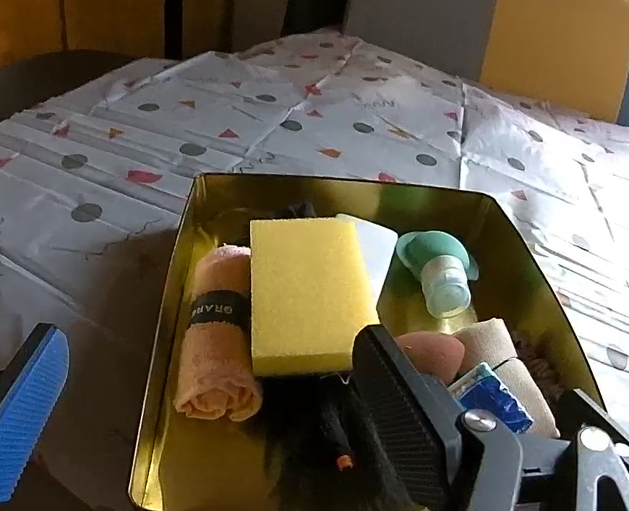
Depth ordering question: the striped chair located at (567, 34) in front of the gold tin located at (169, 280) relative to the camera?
no
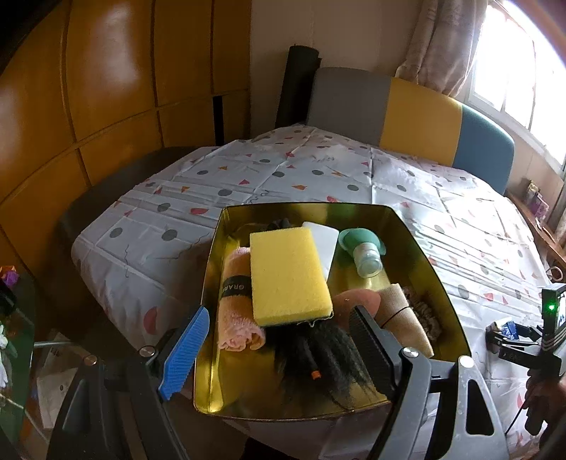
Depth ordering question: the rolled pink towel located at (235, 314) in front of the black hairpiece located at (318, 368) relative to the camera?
no
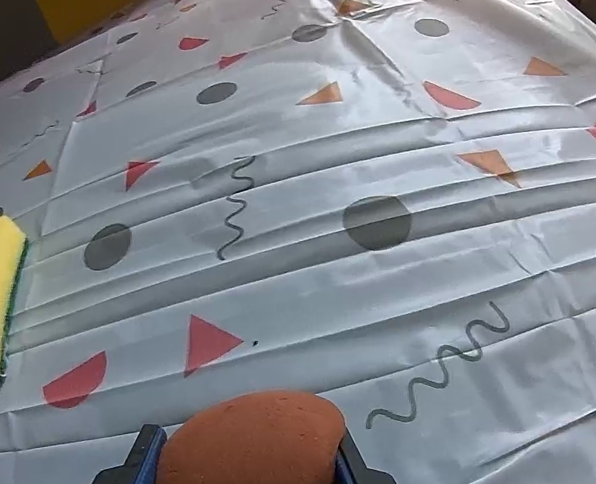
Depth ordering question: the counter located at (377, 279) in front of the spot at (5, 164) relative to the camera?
yes
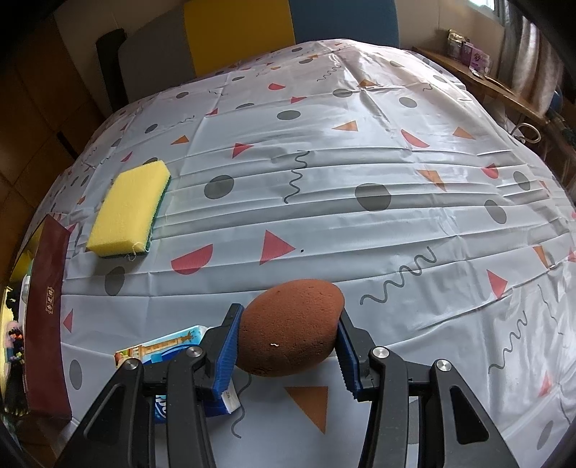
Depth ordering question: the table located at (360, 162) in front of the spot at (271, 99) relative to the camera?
yes
